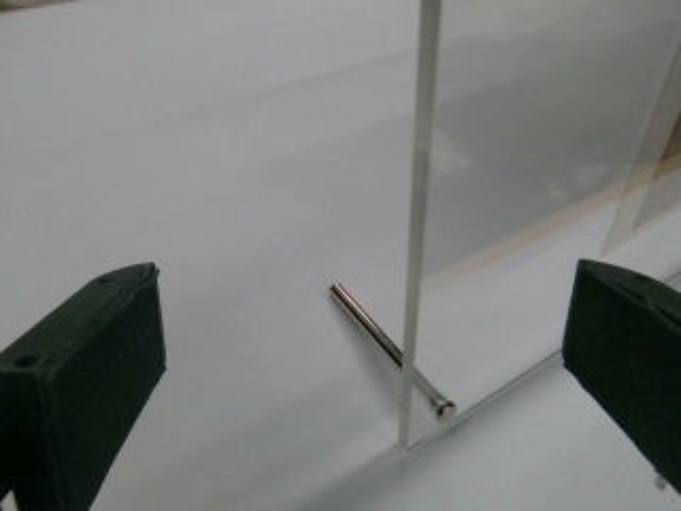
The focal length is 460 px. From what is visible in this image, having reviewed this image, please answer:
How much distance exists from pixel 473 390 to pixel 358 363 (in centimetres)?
4.2

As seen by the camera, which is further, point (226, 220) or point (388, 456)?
point (226, 220)

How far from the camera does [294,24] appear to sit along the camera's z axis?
1.195ft

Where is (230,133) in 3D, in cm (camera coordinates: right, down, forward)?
(-6.4, -7.1, 26.4)

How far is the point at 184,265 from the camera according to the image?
198 millimetres

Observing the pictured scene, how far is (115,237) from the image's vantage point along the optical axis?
0.206m

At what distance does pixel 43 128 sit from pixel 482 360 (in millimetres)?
266

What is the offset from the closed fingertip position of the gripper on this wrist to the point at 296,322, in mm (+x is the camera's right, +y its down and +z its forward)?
(-21, 20, 69)

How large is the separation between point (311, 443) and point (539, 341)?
3.80 inches

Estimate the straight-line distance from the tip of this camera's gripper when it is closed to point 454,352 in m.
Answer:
0.065

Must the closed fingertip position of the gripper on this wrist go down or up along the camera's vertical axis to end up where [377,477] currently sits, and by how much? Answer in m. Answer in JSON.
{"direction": "down", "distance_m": 0.064}

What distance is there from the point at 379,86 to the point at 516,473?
0.242 m

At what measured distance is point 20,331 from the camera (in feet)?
0.560

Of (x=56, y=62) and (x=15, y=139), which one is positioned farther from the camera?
(x=56, y=62)

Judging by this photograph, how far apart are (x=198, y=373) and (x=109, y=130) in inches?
6.76

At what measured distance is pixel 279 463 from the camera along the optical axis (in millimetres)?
147

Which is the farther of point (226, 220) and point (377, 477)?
point (226, 220)

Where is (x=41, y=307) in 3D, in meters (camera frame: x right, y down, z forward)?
(-0.121, 0.021, 0.179)

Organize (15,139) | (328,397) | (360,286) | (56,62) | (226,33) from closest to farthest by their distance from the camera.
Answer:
(328,397) → (360,286) → (15,139) → (56,62) → (226,33)

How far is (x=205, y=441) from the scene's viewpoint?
0.489ft

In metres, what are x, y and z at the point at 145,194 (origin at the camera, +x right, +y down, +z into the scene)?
(-0.098, -0.031, 0.226)

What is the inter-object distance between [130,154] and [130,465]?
16.8cm

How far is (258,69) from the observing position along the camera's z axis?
0.315 metres

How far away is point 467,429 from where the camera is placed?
0.159 m

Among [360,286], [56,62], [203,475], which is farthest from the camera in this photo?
[56,62]

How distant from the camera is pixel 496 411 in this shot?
0.163 meters

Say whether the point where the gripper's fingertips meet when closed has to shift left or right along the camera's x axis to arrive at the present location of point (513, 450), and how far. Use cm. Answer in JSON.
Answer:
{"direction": "right", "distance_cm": 5.3}
